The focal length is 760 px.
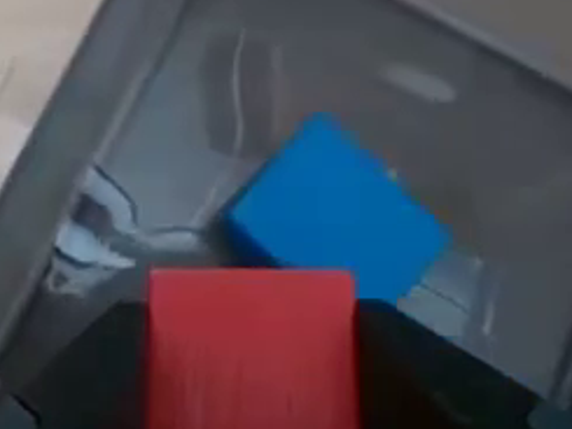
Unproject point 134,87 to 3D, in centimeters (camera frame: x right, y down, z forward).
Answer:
(-3.5, -3.0, 17.3)

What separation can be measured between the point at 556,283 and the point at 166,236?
9.4 centimetres

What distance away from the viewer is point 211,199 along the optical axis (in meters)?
0.17

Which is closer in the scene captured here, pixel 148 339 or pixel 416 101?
pixel 148 339

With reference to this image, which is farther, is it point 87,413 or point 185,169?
point 185,169

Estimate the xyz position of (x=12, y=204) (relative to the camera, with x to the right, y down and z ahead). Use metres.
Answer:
(-0.061, -0.002, 0.162)

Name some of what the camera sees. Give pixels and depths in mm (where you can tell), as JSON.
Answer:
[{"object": "blue block", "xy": [337, 215], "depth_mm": 157}, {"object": "clear bin", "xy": [127, 124]}, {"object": "red block", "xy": [250, 404], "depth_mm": 95}]

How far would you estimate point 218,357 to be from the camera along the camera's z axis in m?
0.10

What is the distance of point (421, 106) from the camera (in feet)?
0.62

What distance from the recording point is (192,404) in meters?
0.09

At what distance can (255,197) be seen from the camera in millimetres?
154

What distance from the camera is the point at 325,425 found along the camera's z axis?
9.5cm

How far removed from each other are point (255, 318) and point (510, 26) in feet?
0.43

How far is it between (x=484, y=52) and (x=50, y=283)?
11.9 cm

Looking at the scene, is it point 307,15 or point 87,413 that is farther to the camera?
point 307,15

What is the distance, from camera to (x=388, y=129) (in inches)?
7.36

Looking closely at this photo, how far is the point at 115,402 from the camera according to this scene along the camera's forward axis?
2.86 inches
